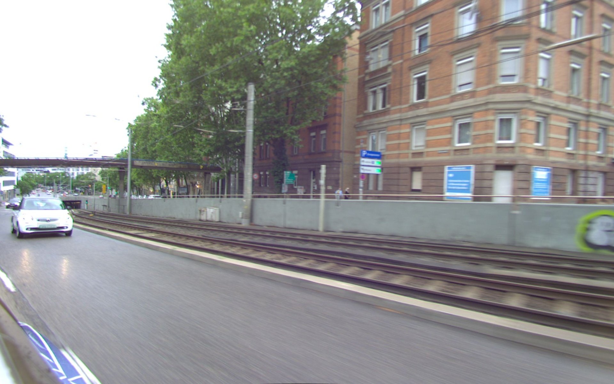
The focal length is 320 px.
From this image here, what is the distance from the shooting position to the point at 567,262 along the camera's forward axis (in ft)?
24.2

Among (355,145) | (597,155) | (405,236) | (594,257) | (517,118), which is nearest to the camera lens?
(594,257)

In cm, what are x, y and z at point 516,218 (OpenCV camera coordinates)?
(641, 80, 955)

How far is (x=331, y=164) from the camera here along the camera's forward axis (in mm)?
31020

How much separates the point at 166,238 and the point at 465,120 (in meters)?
18.6

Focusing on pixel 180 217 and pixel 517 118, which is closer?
pixel 517 118

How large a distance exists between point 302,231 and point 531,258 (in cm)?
943

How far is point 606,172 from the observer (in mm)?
21612

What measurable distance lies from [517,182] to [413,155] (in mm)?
6885

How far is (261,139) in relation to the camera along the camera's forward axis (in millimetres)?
26858

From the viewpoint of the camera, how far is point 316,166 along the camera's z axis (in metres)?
32.9

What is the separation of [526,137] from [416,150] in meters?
6.71

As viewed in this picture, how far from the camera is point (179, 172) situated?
46832 mm

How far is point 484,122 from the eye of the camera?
750 inches

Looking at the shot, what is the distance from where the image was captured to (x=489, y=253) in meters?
8.49

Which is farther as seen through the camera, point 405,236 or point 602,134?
point 602,134

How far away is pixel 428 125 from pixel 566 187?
9.06 meters

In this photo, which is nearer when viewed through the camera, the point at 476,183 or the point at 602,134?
the point at 476,183

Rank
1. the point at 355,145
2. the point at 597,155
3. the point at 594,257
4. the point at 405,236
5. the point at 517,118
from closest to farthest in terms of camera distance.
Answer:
the point at 594,257 → the point at 405,236 → the point at 517,118 → the point at 597,155 → the point at 355,145

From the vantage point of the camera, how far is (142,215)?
109 ft

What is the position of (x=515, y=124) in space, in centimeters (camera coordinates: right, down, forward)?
(1240, -378, 1858)

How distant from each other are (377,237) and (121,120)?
39.0 ft

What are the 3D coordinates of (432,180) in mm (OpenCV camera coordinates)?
(8895, -649, 21720)
